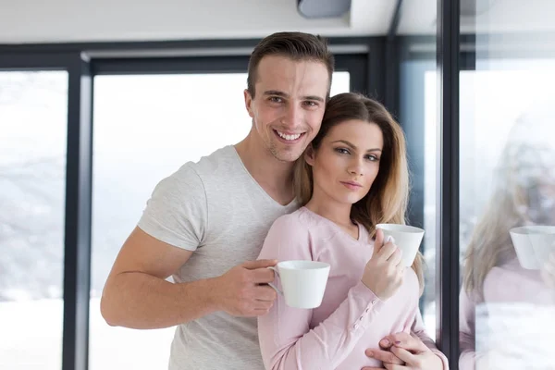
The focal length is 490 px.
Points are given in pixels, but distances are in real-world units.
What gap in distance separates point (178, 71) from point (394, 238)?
1829 millimetres

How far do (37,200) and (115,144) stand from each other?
51 cm

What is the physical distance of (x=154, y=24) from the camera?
2.22 metres

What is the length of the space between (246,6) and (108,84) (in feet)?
2.83

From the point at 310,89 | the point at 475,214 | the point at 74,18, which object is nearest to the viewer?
the point at 475,214

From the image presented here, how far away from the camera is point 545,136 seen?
1.91ft

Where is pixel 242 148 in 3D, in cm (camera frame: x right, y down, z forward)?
(-9, -10, 133)

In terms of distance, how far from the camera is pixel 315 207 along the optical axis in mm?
1201

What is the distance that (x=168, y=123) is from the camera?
2535 millimetres

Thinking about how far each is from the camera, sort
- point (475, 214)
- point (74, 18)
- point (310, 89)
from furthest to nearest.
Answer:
point (74, 18) > point (310, 89) > point (475, 214)

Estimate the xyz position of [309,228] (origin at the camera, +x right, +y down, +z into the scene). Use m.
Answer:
(0.07, 0.10, 1.10)

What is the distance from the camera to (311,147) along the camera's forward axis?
1232mm

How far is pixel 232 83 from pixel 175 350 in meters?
1.51

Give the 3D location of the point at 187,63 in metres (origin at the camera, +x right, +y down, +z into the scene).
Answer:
(-0.46, -0.62, 2.49)

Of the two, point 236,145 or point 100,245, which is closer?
point 236,145

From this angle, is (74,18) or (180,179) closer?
(180,179)

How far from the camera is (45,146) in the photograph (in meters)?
2.56

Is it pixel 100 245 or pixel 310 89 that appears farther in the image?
pixel 100 245

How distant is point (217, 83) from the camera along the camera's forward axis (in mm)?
2523

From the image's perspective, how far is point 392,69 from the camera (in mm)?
2279

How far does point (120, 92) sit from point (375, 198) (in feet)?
5.71

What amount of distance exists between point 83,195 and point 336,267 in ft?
5.90

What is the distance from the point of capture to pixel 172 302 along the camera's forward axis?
3.60ft
